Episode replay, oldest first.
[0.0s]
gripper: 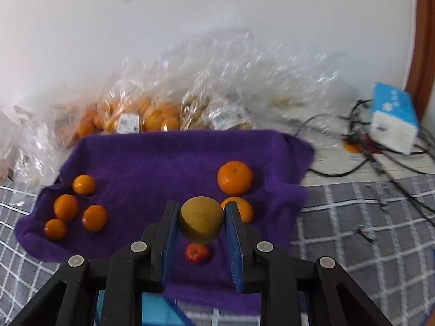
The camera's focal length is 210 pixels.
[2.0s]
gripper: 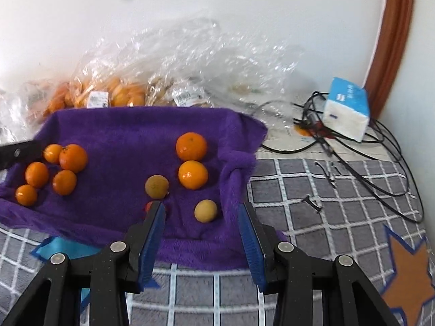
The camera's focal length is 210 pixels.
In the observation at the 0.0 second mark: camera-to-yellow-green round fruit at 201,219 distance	105 mm
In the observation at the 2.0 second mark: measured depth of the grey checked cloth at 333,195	234 mm
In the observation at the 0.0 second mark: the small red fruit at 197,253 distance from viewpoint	183 mm
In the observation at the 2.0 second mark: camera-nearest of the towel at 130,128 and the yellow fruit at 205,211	the yellow fruit
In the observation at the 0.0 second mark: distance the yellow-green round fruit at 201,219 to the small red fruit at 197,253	99 mm
